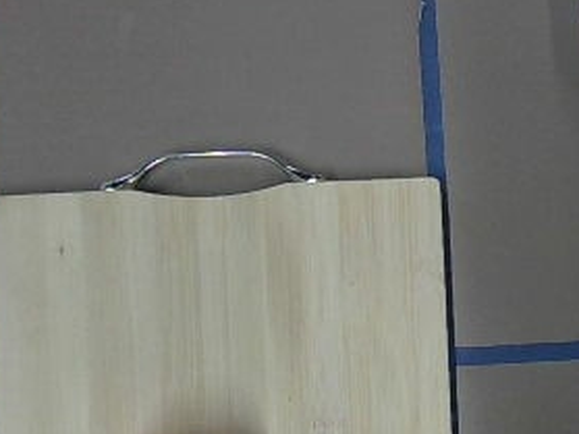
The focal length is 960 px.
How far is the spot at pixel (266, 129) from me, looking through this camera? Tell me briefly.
Maybe 53.2 cm.
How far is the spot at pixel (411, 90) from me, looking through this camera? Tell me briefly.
Maybe 52.0 cm.
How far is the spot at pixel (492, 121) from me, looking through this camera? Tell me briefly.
Maybe 51.1 cm.
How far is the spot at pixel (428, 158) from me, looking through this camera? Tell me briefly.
Maybe 51.5 cm.
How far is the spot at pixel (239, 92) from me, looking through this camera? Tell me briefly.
Maybe 53.5 cm.
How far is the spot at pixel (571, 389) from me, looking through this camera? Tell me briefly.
Maybe 49.3 cm.
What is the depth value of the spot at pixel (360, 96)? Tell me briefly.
The spot at pixel (360, 96) sits about 52.4 cm away.
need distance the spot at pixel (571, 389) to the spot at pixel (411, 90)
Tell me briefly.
Around 18.2 cm, point to point.
